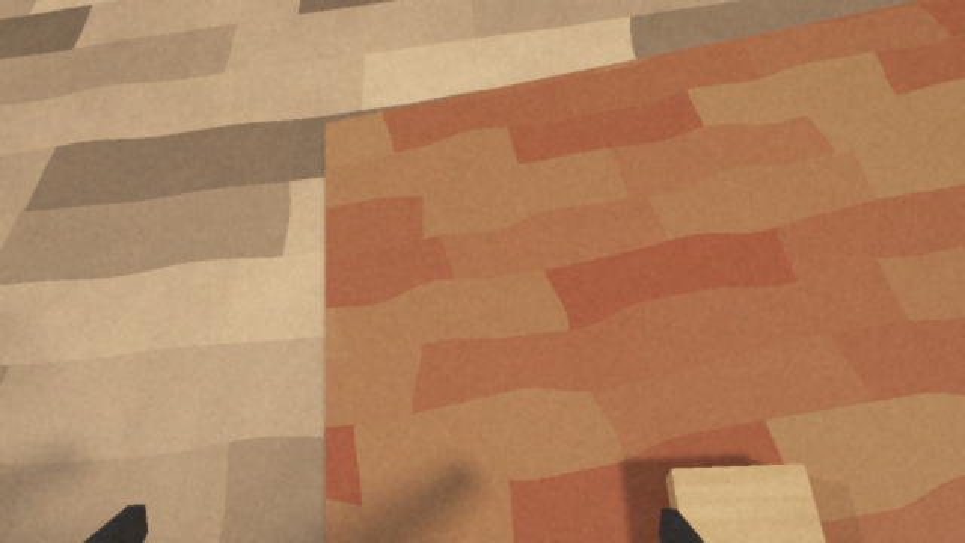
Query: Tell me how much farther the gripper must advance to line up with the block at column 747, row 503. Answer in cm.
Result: 2.7 cm more.
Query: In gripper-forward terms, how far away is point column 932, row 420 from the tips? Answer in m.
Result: Around 0.045 m forward.
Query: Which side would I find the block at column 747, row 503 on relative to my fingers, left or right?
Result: right
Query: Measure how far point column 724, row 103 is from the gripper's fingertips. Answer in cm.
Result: Looks like 20.4 cm.
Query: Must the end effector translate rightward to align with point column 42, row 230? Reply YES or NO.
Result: NO
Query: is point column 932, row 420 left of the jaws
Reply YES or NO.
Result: NO
